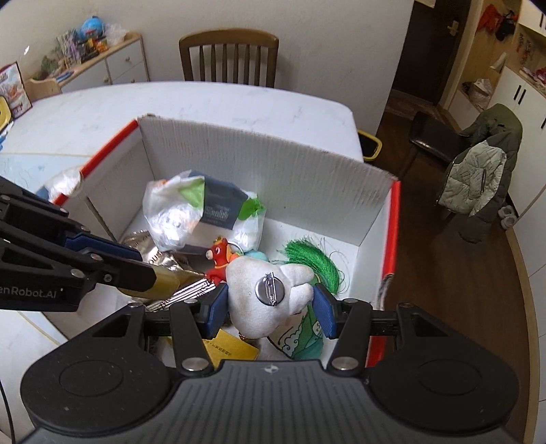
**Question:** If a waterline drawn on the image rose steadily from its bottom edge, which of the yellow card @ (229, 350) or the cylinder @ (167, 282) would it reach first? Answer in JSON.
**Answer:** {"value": "the yellow card"}

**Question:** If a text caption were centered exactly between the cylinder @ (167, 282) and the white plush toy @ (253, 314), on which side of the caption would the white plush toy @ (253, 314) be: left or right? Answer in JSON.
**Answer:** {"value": "right"}

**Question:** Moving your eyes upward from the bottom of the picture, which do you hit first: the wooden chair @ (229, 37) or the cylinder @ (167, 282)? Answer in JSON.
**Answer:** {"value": "the cylinder"}

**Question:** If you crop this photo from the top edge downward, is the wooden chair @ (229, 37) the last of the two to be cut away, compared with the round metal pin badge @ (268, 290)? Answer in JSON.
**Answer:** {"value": "no"}

